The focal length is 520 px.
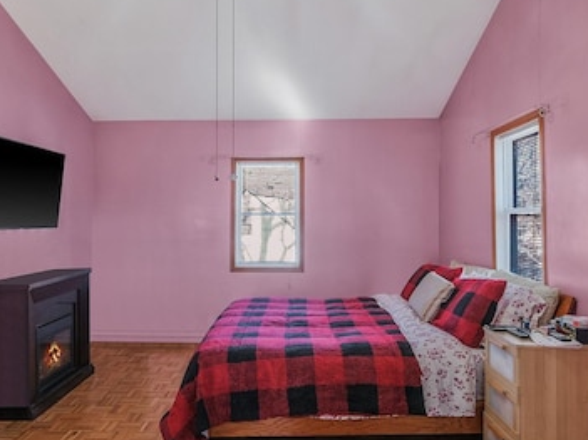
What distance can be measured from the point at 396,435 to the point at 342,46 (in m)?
2.99

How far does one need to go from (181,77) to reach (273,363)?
118 inches

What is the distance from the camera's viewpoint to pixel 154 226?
536 cm

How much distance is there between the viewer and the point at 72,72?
15.0 ft

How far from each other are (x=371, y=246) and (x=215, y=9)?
262 centimetres

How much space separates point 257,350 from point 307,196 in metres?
2.79

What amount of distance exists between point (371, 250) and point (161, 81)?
2.55 metres

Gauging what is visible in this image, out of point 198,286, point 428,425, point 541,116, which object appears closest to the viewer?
point 428,425

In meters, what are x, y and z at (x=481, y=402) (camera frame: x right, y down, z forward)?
(0.96, 0.94, 2.65)

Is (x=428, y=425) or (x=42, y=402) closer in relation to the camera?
(x=428, y=425)

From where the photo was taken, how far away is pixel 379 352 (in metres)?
2.68

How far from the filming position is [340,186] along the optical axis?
17.4ft

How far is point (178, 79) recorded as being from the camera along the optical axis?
473 cm

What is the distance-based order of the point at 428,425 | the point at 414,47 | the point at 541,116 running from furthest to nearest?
1. the point at 414,47
2. the point at 541,116
3. the point at 428,425

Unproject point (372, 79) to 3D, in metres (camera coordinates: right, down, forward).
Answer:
(0.69, -1.23, 4.71)

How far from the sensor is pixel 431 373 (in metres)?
2.65

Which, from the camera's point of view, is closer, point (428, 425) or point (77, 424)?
point (428, 425)

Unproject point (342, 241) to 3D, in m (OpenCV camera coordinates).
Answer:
(0.49, 0.23, 5.28)

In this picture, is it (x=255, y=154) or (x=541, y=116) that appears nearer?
(x=541, y=116)

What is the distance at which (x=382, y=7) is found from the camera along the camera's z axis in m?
3.92

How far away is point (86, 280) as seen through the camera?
426cm

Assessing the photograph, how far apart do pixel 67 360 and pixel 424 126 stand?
3.90 m

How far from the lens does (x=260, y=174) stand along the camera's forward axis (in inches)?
214
